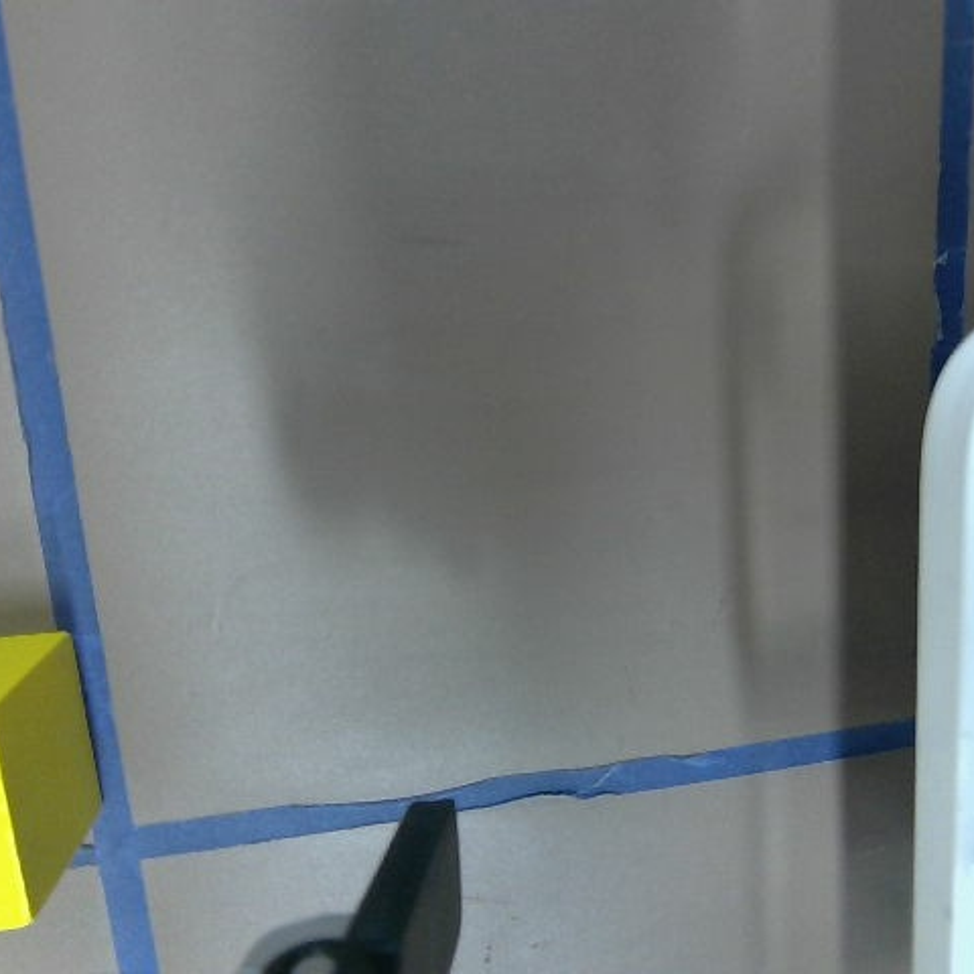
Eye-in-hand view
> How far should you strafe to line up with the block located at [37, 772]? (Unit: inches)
5.8 in to the left.
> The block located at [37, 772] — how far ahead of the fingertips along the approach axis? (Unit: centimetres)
5.0 cm in the pointing direction.
